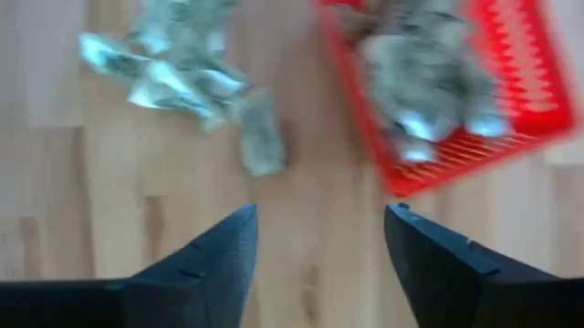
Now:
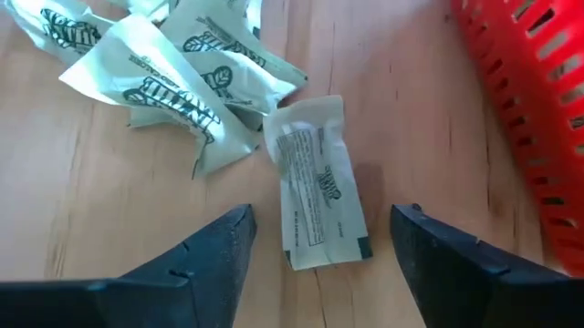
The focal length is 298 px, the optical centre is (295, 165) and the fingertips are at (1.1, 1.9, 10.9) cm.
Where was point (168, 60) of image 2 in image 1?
[179, 82]
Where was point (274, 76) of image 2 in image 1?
[233, 79]
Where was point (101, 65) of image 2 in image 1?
[148, 90]
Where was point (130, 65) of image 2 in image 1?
[160, 86]
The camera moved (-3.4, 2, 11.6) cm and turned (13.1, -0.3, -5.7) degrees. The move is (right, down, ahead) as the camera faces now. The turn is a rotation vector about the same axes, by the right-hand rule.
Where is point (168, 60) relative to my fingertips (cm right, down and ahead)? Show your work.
Match in image 1: (179, 82)
Lens distortion: small
With the camera's turn undone = (179, 82) rotated by (-13.1, 0.3, 5.7) degrees = (190, 142)
Parallax in y = 142 − 60 = 82 px
Pixels from centre = 142 − 165 = -23 px
Depth = (focal length × move down − pixels from centre × move ahead) ÷ parallax = (298 × 2 − (-23) × 11.6) ÷ 82 = (596 − (-266.8)) ÷ 82 = 862.8 ÷ 82 = 10.5 cm
Right of the camera = (x − centre x) × depth ÷ focal length = (168 − 295) × 10.5 ÷ 298 = -4.5 cm
Down from the camera = (y − centre y) × depth ÷ focal length = (60 − 165) × 10.5 ÷ 298 = -3.7 cm
Offset = (right, down, depth) − fingertips = (-4.5, -3.7, 10.5) − (1.1, 1.9, 10.9) = (-5.6, -5.6, -0.4) cm
Between the fingers? no
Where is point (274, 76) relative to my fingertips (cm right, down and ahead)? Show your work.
Match in image 1: (233, 79)
Lens distortion: small
With the camera's turn undone = (233, 79) rotated by (-13.1, 0.3, 5.7) degrees = (242, 144)
Parallax in y = 144 − 76 = 68 px
Pixels from centre = 144 − 165 = -21 px
Depth = (focal length × move down − pixels from centre × move ahead) ÷ parallax = (298 × 2 − (-21) × 11.6) ÷ 68 = (596 − (-243.6)) ÷ 68 = 839.6 ÷ 68 = 12.3 cm
Right of the camera = (x − centre x) × depth ÷ focal length = (274 − 295) × 12.3 ÷ 298 = -0.9 cm
Down from the camera = (y − centre y) × depth ÷ focal length = (76 − 165) × 12.3 ÷ 298 = -3.7 cm
Offset = (right, down, depth) − fingertips = (-0.9, -3.7, 12.3) − (1.1, 1.9, 10.9) = (-2.0, -5.6, 1.4) cm
Between the fingers? no
